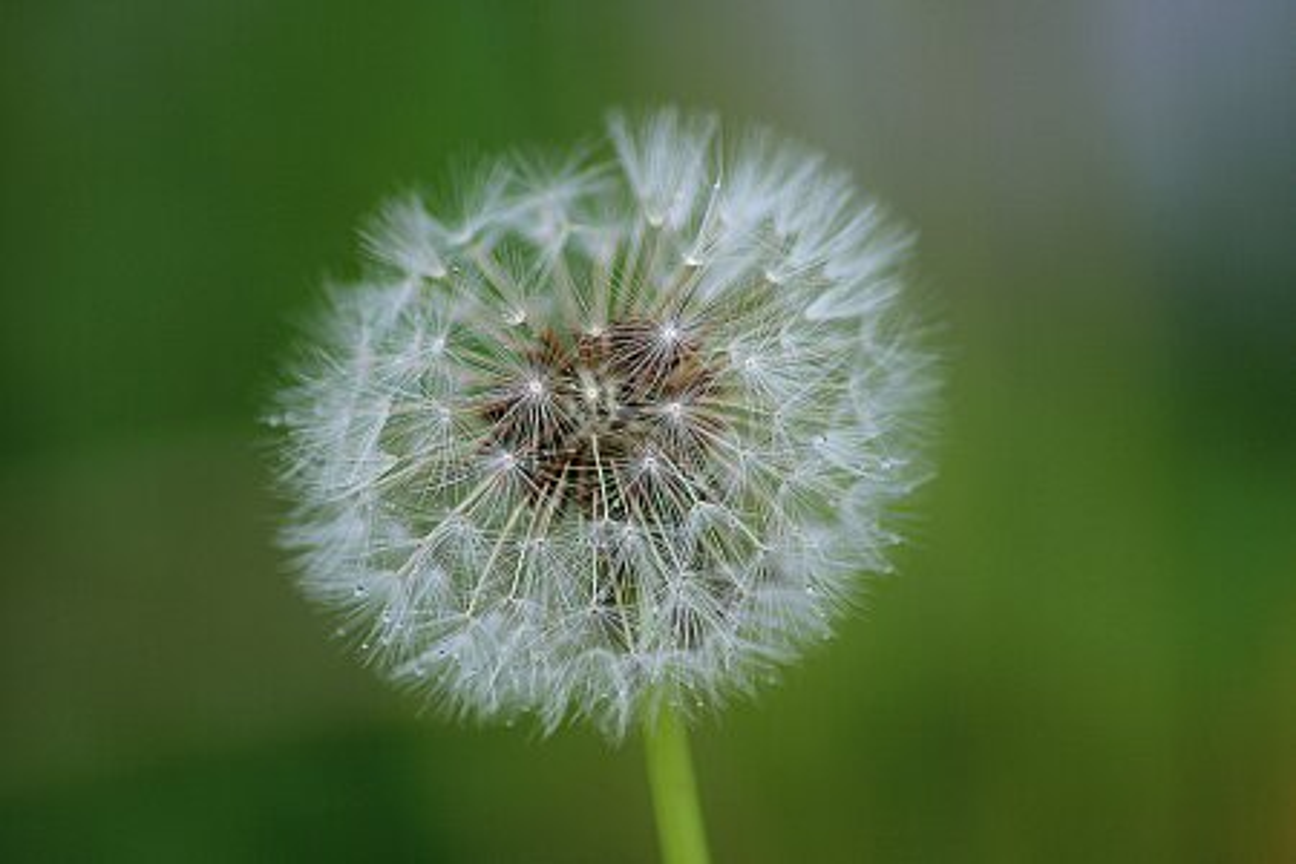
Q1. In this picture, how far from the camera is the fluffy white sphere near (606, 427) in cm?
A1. Depth: 16.9 centimeters.

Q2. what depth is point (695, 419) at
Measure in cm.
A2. 17.1 centimeters from the camera.

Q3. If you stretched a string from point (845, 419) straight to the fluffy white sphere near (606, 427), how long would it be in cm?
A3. approx 1.9 centimeters

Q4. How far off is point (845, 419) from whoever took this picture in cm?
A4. Its depth is about 17.9 centimeters.

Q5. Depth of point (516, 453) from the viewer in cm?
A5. Somewhere near 17.1 centimeters.

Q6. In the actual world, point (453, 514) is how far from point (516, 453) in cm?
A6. Looks like 0.7 centimeters.

